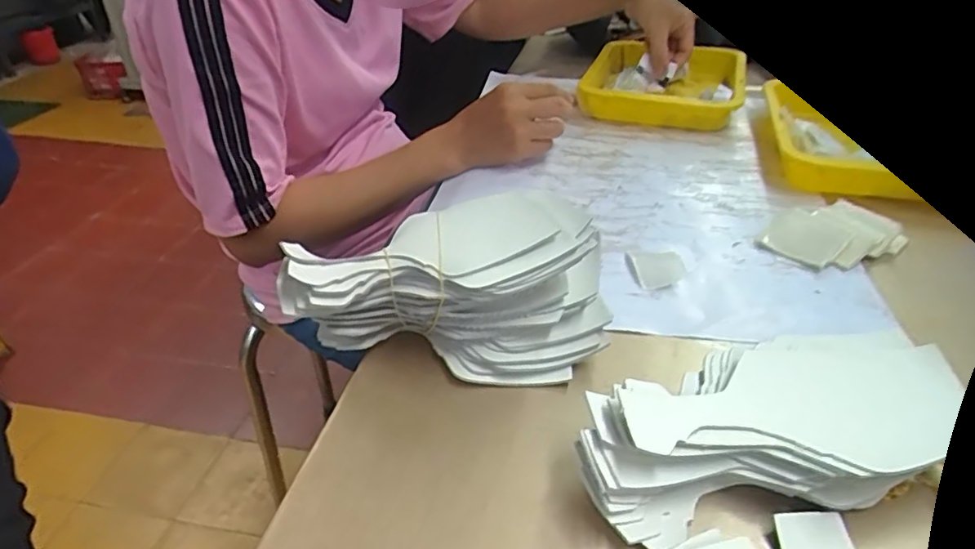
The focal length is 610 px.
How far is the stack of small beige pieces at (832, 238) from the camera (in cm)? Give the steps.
Endpoints: (762, 247), (898, 222)
Actual size ≈ 11.6 cm
Apparent size = √((898 − 762)² + (247 − 222)²) = 138 px
Distance from the camera = focal length × actual size / apparent size = 610 × 11.6 / 138 = 51.3 cm
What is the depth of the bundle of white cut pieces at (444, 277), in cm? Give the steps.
Endpoints: (284, 313), (602, 264)
Actual size ≈ 22.7 cm
Apparent size = √((602 − 284)² + (313 − 264)²) = 322 px
Distance from the camera = focal length × actual size / apparent size = 610 × 22.7 / 322 = 43.0 cm
